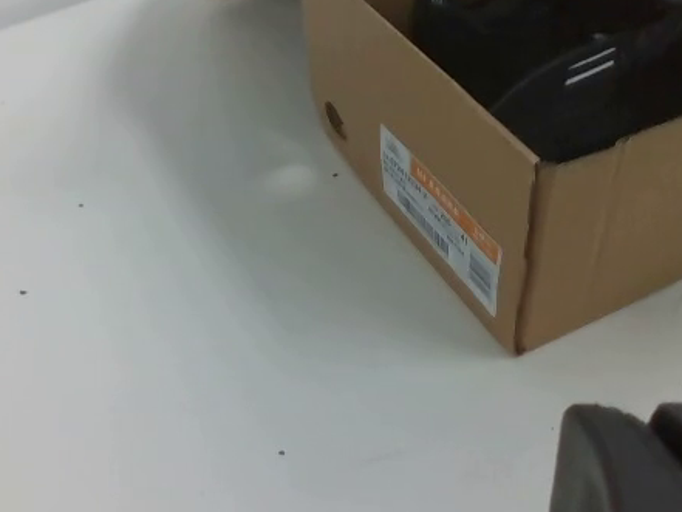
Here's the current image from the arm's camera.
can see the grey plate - no
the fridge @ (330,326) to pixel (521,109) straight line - fridge not visible
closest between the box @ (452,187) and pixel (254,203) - the box @ (452,187)
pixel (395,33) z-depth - 43 cm
